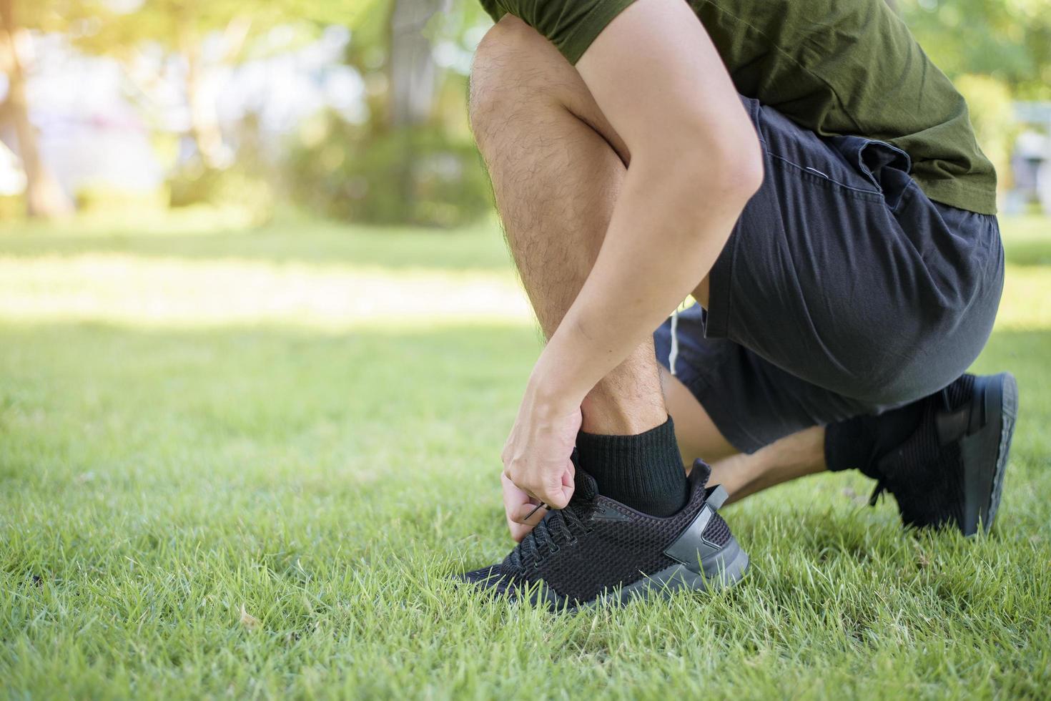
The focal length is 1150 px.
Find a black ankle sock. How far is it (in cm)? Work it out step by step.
Pixel: (637, 469)
Endpoints: (577, 443), (688, 490)
Size in pixels = sqrt((688 - 577)**2 + (490 - 443)**2) = 121 px
Physical size ~ 11.9 cm
Distance from the camera = focal length * physical size / size in pixels = 1150 * 11.9 / 121 = 113.1 cm
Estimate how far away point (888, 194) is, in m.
1.137
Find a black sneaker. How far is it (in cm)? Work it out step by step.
Pixel: (618, 551)
Endpoints: (462, 576), (729, 534)
Size in pixels = sqrt((729 - 462)**2 + (576 - 534)**2) = 270 px
Physical size ~ 27.0 cm
Distance from the camera = focal length * physical size / size in pixels = 1150 * 27.0 / 270 = 115.0 cm
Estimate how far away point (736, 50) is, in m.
1.103
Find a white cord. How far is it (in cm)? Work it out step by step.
Pixel: (674, 342)
Endpoints: (672, 374), (676, 307)
Size in pixels = sqrt((676 - 672)**2 + (374 - 307)**2) = 67 px
Physical size ~ 7.9 cm
Distance from the camera = focal length * physical size / size in pixels = 1150 * 7.9 / 67 = 135.6 cm
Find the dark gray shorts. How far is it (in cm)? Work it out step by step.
Pixel: (834, 290)
Endpoints: (704, 403), (944, 205)
Size in pixels = sqrt((944 - 704)**2 + (403 - 205)**2) = 311 px
Physical size ~ 30.6 cm
Distance from the camera = focal length * physical size / size in pixels = 1150 * 30.6 / 311 = 113.2 cm
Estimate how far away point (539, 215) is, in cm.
109.7
